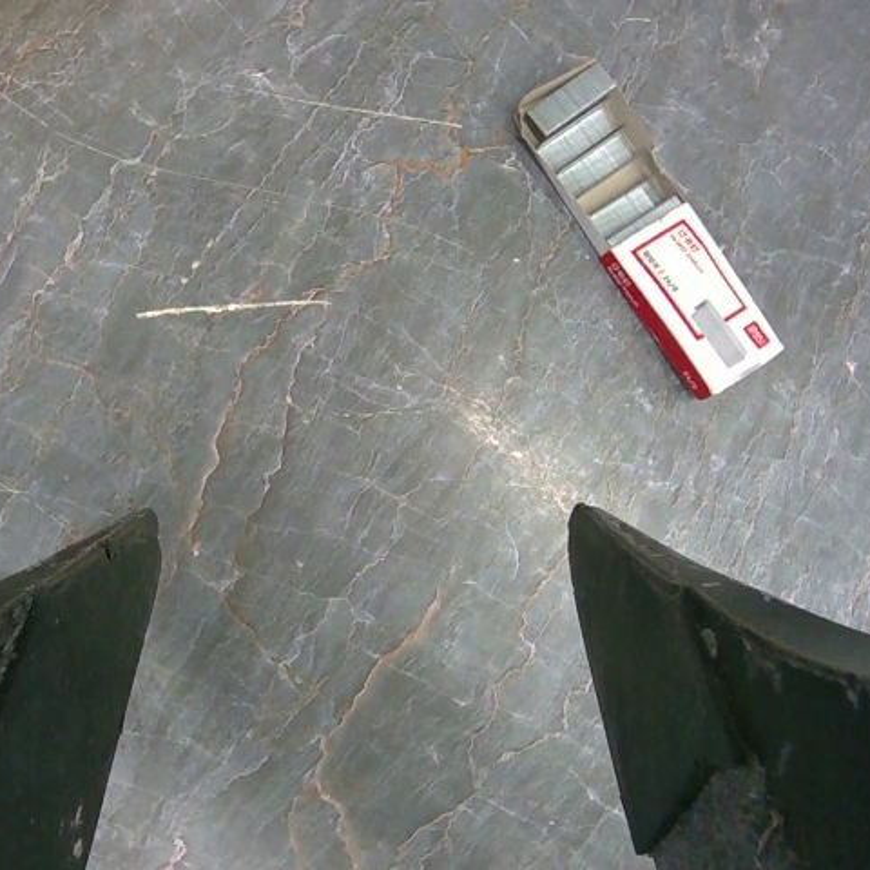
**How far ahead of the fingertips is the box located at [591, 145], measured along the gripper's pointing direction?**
~19.2 cm

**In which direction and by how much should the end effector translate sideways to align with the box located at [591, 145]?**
Right by 9.2 cm

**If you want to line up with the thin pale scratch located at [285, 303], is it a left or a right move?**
Left

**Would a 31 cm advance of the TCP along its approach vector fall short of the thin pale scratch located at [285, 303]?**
No

